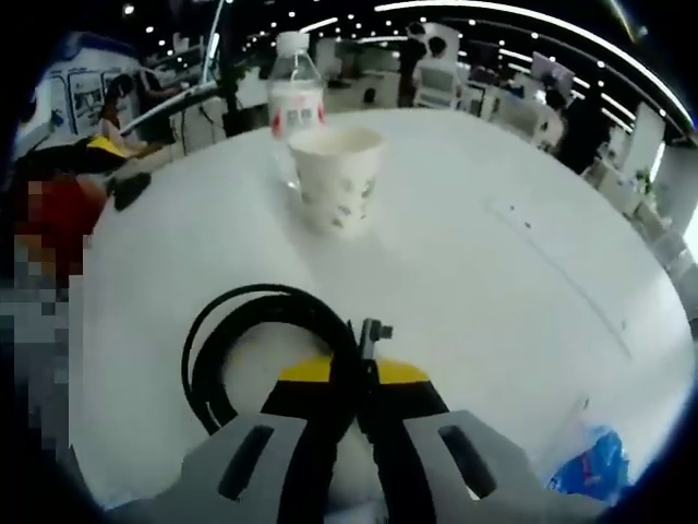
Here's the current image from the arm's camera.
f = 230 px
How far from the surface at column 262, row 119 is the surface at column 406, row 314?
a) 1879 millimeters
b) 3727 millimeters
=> a
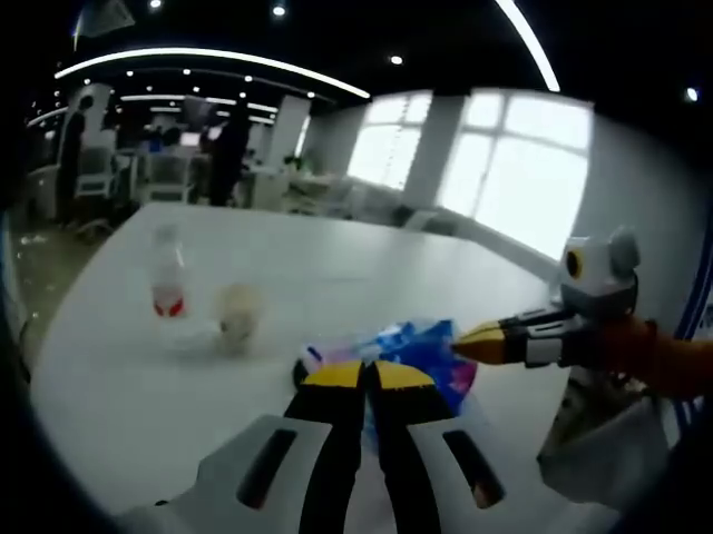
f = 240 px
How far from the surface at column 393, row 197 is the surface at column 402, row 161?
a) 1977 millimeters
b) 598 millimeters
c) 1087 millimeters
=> c
